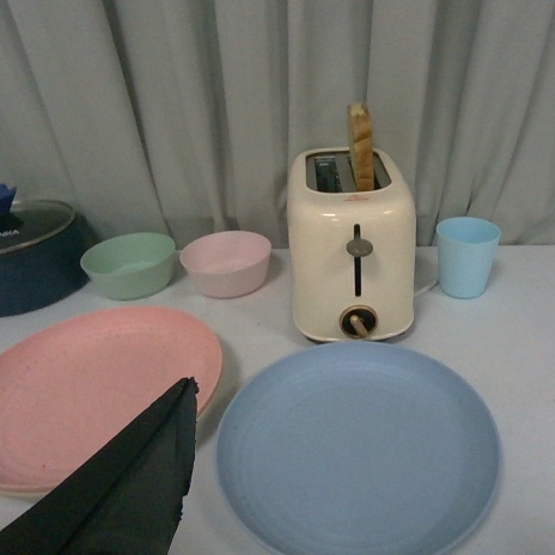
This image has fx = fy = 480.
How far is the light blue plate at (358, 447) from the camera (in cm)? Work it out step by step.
Real span ≈ 22.3 cm
Opposite edges: (217, 448), (499, 448)
Span in the image = 499 − 217 = 282 px
Depth = focal length × real span / span in the image = 480 × 22.3 / 282 = 38.0 cm
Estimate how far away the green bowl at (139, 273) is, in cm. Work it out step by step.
Real span ≈ 10.4 cm
Opposite edges: (90, 277), (174, 255)
Span in the image = √((174 − 90)² + (277 − 255)²) = 87 px
Depth = focal length × real span / span in the image = 480 × 10.4 / 87 = 57.4 cm
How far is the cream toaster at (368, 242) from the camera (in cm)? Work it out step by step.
Real span ≈ 12.4 cm
Opposite edges: (290, 246), (414, 241)
Span in the image = √((414 − 290)² + (246 − 241)²) = 124 px
Depth = focal length × real span / span in the image = 480 × 12.4 / 124 = 48.0 cm
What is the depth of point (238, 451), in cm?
38.9
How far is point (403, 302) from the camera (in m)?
0.50
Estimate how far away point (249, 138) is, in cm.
60.5
